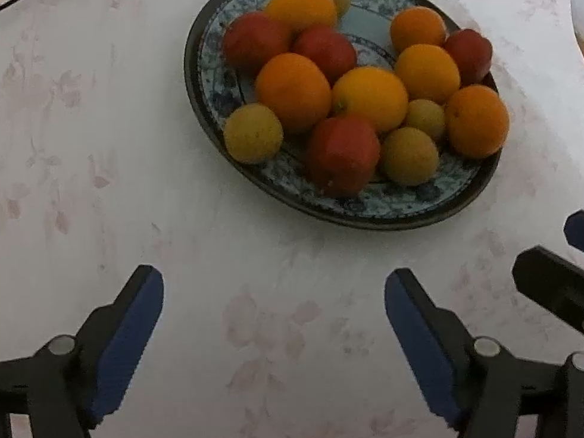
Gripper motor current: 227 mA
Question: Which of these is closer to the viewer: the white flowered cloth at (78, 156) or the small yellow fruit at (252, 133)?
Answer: the small yellow fruit

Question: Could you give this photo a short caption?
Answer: Gripper above a table with a fruit plate

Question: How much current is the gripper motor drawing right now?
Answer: 227 mA

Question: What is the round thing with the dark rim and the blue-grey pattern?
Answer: A plate

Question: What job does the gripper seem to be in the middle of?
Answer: Possibly picking or placing fruit

